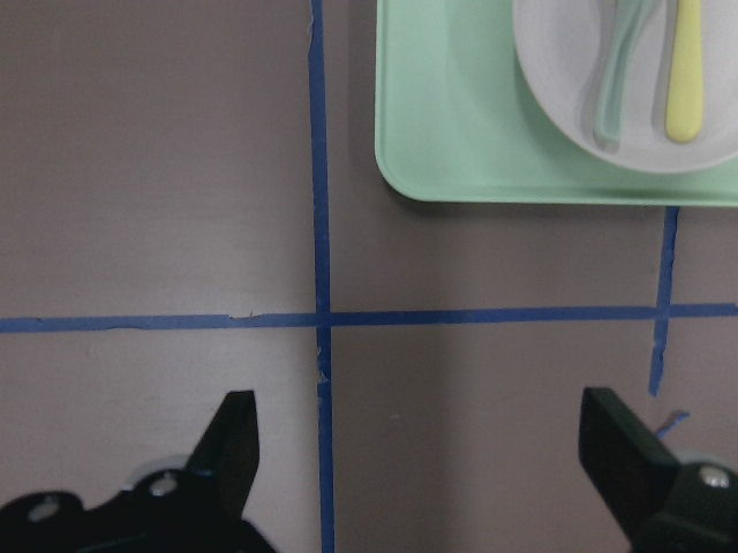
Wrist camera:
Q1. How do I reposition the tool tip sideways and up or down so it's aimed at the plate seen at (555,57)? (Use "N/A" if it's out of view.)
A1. 9.6 centimetres right, 13.6 centimetres up

